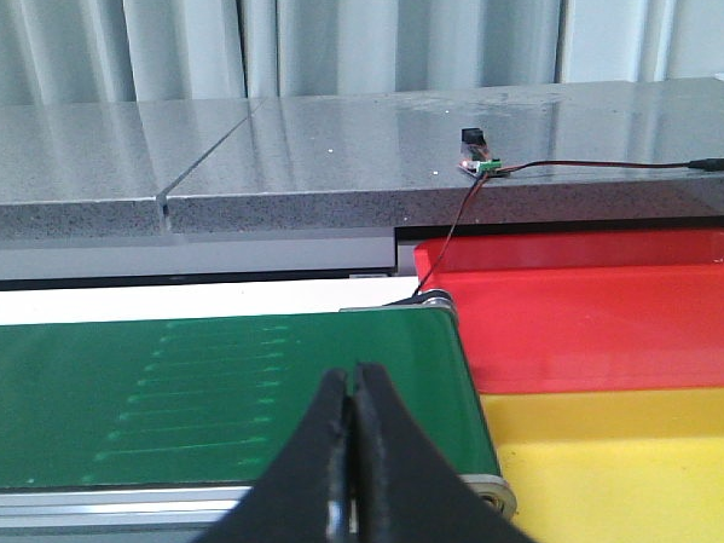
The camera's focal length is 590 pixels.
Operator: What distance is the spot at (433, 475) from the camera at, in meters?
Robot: The camera is 0.077 m from the spot at (433, 475).
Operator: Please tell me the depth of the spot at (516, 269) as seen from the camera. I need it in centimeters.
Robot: That's 59.9 cm.
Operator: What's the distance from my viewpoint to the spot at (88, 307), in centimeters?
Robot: 57.7 cm, roughly.
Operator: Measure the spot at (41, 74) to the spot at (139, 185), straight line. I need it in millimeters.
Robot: Roughly 745 mm.
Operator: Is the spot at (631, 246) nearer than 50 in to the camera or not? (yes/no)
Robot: yes
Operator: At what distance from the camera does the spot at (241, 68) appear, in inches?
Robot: Approximately 45.2 in.
